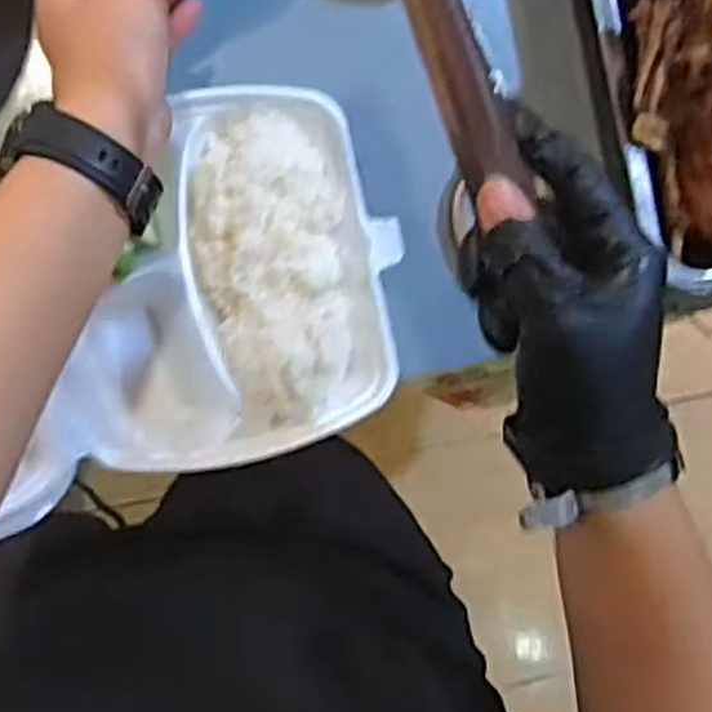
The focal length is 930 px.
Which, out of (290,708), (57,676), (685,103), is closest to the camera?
(290,708)

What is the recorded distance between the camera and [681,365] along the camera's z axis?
5.329ft

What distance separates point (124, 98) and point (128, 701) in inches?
9.65

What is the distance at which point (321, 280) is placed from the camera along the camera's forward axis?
0.535 meters

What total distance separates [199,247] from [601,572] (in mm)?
273

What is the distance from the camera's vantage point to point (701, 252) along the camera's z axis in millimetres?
600

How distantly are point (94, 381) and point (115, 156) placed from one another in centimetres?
17.2

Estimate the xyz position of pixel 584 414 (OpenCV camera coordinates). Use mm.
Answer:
(83, 22, 362)

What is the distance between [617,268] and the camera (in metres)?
0.373

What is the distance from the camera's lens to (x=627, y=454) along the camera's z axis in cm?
37.7

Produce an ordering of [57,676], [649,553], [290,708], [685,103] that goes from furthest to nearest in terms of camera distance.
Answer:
[685,103] > [649,553] > [57,676] > [290,708]

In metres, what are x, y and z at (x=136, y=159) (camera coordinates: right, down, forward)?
(-0.097, -0.086, 0.395)

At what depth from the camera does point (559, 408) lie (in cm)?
36.8

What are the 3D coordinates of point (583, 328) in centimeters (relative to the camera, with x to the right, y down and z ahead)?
(8.1, -1.0, 35.6)

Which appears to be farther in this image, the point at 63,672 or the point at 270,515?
the point at 270,515

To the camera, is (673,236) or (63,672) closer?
(63,672)

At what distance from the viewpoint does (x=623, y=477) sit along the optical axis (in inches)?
14.89

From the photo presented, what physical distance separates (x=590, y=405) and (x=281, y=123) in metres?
0.267

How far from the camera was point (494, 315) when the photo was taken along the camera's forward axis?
399mm

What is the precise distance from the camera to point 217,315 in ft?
1.749

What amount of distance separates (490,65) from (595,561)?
32.4cm

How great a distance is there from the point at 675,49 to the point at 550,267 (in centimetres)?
27.0

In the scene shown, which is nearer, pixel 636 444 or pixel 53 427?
pixel 636 444
